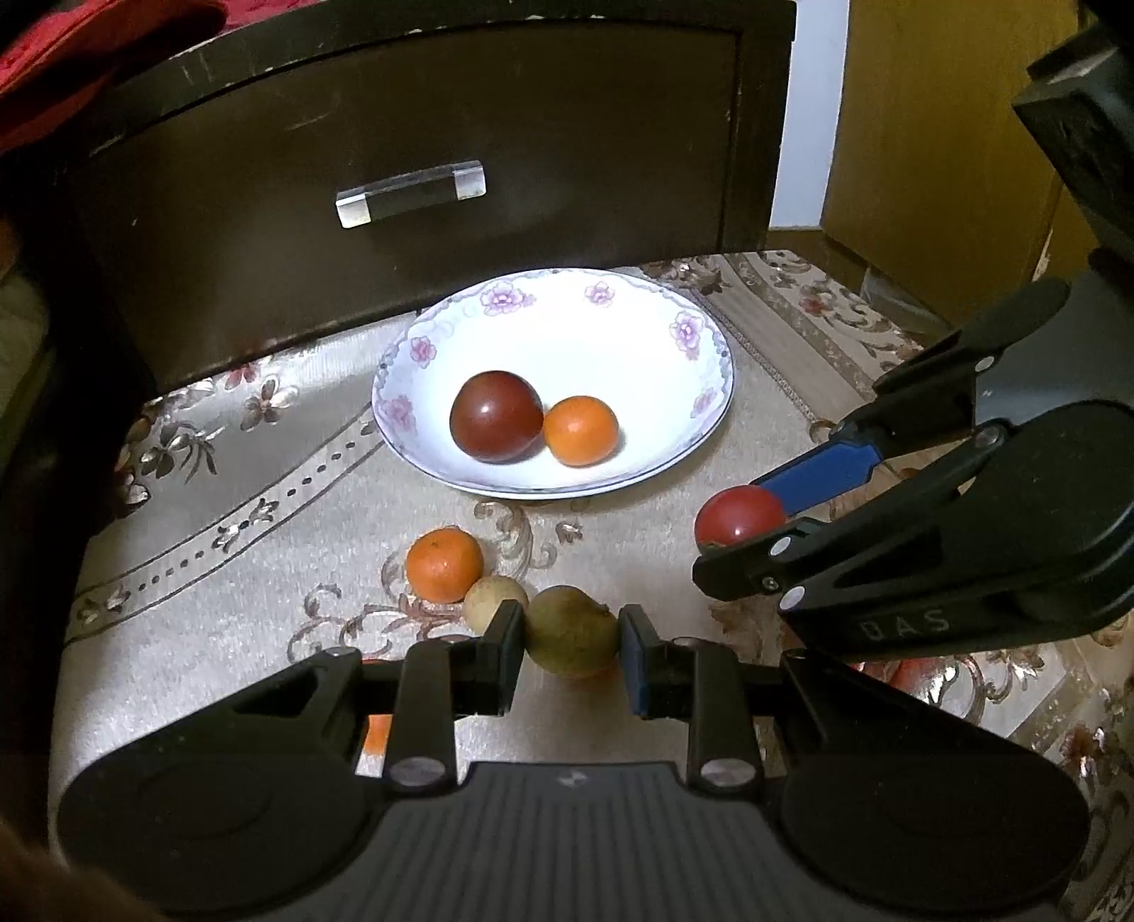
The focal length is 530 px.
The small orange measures 3 cm across.
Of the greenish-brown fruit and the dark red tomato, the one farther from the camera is the dark red tomato.
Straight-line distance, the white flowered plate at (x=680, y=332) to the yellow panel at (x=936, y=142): 68 cm.
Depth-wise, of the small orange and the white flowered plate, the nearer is the small orange.
